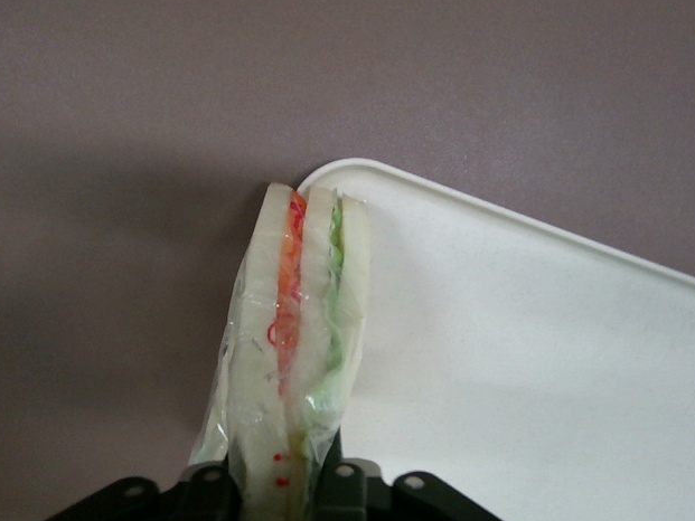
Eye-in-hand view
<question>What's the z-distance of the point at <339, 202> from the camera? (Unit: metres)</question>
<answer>0.169 metres</answer>
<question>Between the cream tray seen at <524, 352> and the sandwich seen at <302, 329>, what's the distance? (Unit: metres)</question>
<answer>0.168 metres</answer>
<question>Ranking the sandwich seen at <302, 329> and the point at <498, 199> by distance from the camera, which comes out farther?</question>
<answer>The point at <498, 199></answer>
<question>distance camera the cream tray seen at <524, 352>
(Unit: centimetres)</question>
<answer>24.6 centimetres</answer>
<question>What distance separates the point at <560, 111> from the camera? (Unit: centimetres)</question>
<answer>22.1 centimetres</answer>
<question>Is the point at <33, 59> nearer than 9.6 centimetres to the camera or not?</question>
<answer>No</answer>
